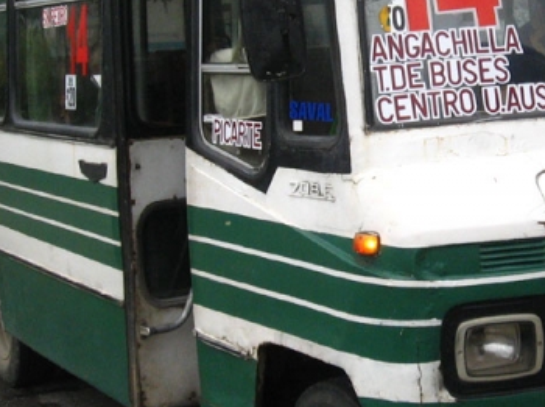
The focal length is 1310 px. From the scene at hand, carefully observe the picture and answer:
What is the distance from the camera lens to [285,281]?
4.49 metres

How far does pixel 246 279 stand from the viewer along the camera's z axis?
15.6 feet

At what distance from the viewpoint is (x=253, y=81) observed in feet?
15.5

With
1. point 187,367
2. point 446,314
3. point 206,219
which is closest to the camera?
point 446,314

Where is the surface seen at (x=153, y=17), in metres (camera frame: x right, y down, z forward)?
(-0.53, -0.82, 5.84)

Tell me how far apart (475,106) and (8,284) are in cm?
411

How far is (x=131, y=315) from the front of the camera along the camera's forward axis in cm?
579

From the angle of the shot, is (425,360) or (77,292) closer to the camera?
(425,360)

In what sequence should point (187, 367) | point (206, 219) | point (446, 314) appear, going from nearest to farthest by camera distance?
1. point (446, 314)
2. point (206, 219)
3. point (187, 367)

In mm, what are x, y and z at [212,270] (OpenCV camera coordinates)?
(-227, 255, 4998)

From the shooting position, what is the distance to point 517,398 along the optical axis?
397cm

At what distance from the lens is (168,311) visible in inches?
231

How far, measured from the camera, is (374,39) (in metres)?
4.17

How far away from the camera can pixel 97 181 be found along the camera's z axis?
5991 mm

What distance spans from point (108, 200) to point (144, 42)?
0.72m

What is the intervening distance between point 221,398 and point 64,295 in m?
1.85

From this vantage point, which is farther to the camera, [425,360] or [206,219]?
[206,219]

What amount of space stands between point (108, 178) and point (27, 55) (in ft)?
4.87

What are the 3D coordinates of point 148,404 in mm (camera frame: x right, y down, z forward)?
(-551, 897, 5881)

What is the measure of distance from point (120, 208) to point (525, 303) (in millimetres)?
2332

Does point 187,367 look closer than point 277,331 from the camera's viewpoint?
No

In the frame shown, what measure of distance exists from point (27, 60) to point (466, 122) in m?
3.46

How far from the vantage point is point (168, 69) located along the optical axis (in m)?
5.86
